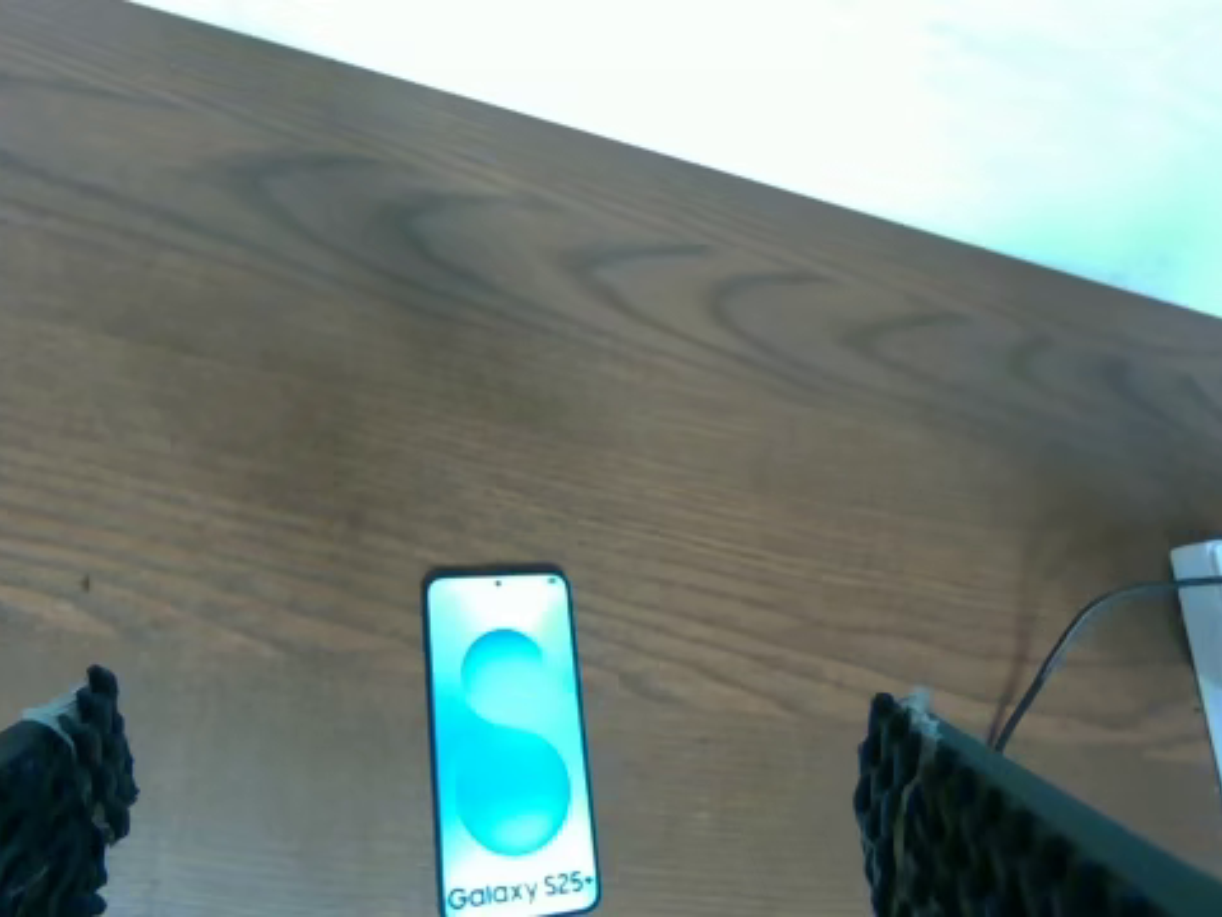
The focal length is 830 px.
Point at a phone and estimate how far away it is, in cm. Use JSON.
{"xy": [515, 836], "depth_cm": 37.8}
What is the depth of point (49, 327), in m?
0.399
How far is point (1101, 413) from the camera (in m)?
0.590
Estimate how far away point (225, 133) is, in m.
0.460
